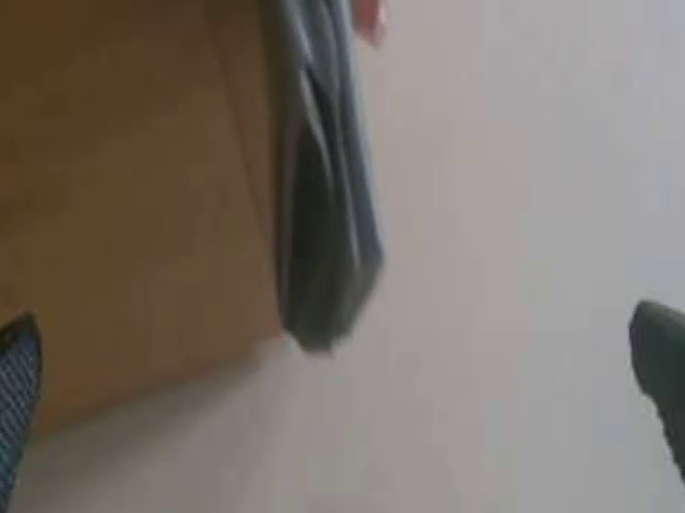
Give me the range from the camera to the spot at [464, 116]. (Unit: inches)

roughly 17 inches

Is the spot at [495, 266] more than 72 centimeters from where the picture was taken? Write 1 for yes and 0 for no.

0

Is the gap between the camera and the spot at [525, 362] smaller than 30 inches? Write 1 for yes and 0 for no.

1

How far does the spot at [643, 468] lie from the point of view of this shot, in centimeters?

roughly 39 centimeters

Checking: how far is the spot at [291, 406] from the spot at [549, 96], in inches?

roughly 8 inches

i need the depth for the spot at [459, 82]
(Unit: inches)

roughly 18 inches

